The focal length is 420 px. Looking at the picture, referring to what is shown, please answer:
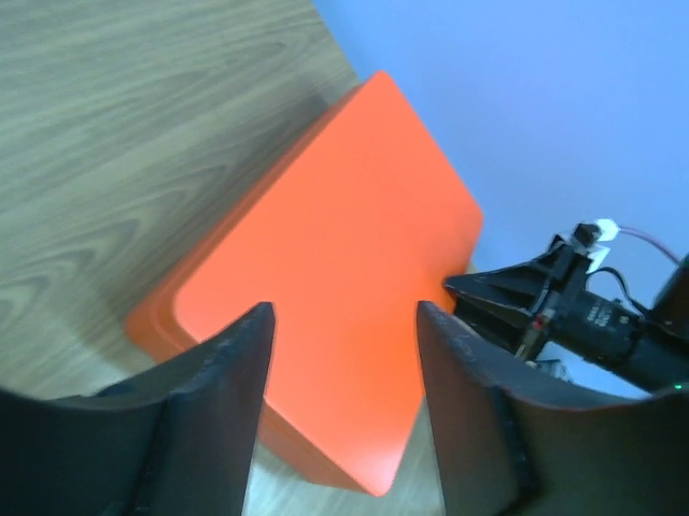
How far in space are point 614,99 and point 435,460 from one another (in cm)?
43.1

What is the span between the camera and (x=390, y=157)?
0.384m

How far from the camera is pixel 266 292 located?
26.0 centimetres

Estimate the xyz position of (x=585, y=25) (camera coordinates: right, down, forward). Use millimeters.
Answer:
(245, -245, 431)

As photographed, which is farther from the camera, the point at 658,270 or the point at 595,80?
the point at 658,270

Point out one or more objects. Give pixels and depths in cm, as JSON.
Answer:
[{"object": "box lid", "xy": [345, 247], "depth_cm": 31.7}]

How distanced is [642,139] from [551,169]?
97 millimetres

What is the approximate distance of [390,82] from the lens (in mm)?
416

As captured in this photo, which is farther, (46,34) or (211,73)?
(211,73)

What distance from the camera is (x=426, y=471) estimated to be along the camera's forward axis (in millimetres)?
414

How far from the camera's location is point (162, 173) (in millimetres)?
306

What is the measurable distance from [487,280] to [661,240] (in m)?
0.291

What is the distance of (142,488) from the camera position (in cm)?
6.3

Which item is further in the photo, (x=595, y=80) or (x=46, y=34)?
(x=595, y=80)

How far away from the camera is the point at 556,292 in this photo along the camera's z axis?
34.9 cm

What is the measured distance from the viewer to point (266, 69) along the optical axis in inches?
16.04

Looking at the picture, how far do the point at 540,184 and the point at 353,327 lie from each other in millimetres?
373

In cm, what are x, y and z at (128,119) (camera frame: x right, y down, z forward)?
(-15.7, -10.2, 29.9)
